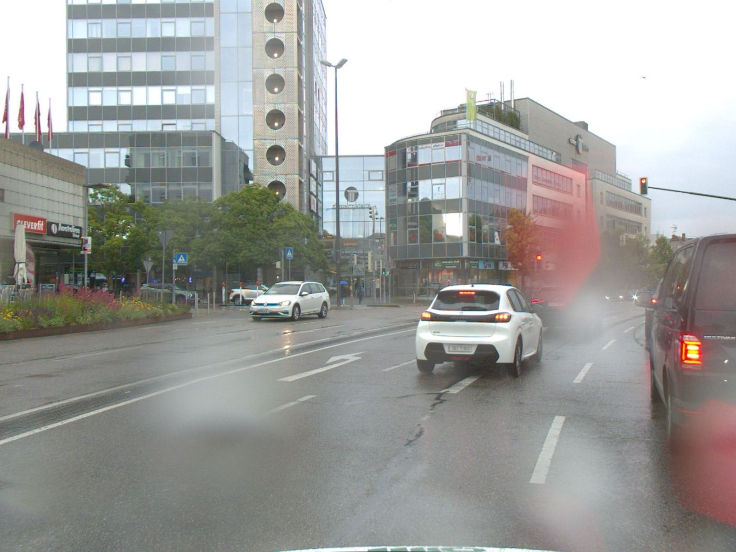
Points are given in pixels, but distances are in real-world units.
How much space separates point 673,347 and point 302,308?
75.0ft

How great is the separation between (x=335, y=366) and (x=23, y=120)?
33206 millimetres

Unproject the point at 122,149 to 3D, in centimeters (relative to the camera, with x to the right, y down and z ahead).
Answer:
(-2544, -1252, 7763)

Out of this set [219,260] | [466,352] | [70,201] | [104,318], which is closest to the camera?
[466,352]

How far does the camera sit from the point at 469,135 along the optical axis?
7671 cm

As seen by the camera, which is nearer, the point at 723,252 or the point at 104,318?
the point at 723,252

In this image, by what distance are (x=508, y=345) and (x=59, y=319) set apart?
46.4 ft

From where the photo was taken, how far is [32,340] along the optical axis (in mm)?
18773

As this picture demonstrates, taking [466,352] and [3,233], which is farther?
[3,233]

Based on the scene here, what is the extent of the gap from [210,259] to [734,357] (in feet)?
210

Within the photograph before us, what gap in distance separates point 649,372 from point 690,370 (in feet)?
1.08

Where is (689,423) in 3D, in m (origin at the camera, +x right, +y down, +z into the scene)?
(2.68, 1.17, 6.13)

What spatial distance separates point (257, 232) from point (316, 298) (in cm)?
3924

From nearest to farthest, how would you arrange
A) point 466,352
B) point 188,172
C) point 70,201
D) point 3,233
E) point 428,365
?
point 466,352, point 428,365, point 3,233, point 70,201, point 188,172

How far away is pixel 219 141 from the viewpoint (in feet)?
258

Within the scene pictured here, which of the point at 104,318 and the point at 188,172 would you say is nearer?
the point at 104,318

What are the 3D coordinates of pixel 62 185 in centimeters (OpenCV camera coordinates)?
(-1707, -481, 4195)

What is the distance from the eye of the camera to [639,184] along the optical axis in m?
41.5

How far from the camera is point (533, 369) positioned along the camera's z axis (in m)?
12.7

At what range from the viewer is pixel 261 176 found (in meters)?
76.8

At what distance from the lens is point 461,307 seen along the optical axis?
1161 cm

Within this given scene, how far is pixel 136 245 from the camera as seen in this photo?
71508mm

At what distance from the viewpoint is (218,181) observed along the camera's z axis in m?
78.3
